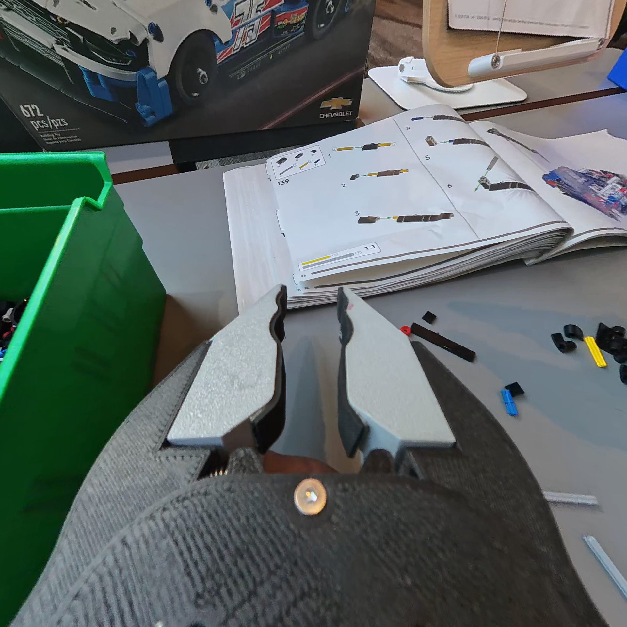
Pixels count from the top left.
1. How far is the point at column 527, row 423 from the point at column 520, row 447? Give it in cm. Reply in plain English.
The distance separating the point at column 527, row 423 and the point at column 520, row 447 is roughly 1.7 centimeters.
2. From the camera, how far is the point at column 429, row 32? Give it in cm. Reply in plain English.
The point at column 429, row 32 has a depth from the camera of 27.1 centimeters.
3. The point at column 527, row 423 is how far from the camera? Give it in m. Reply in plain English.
The point at column 527, row 423 sits 0.171 meters from the camera.
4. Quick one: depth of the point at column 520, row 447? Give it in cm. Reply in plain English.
Measured from the camera, the point at column 520, row 447 is 16.4 centimeters away.
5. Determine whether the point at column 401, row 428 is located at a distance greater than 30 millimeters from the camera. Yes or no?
Yes
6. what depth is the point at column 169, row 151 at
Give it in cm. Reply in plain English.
From where the picture was taken, the point at column 169, row 151 is about 31.3 centimeters away.
